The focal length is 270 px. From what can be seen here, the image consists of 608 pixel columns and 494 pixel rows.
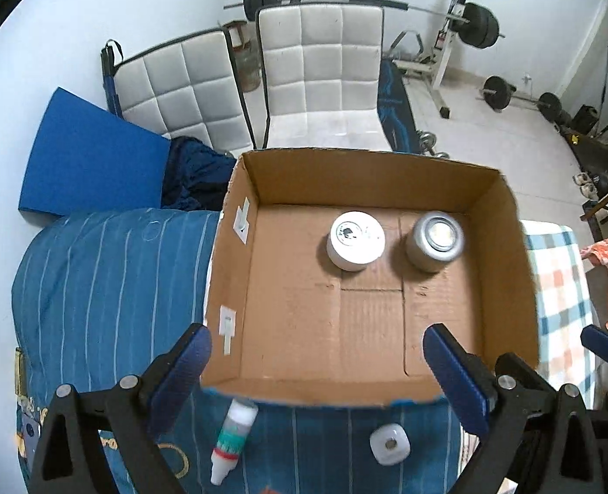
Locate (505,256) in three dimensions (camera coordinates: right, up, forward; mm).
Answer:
(241, -11, 255)

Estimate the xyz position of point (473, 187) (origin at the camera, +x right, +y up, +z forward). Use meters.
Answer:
(0.219, 0.078, 0.290)

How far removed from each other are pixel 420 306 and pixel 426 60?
195.3cm

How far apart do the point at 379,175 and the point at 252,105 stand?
1434 mm

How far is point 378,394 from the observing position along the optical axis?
204 mm

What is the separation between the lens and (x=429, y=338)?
9.7cm

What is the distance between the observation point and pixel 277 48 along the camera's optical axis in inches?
25.00

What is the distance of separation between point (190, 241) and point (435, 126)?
156.3cm

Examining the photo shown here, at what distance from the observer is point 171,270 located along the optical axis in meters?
0.33

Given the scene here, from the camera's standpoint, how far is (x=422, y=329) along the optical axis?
0.29 m

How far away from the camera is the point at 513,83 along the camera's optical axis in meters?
1.43

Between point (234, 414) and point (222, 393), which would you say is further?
point (234, 414)

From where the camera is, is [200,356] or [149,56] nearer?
[200,356]

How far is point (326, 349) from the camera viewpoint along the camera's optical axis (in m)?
0.29

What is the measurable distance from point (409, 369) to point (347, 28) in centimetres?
85.0

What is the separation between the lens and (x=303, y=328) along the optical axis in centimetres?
30.2

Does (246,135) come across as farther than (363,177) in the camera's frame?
Yes
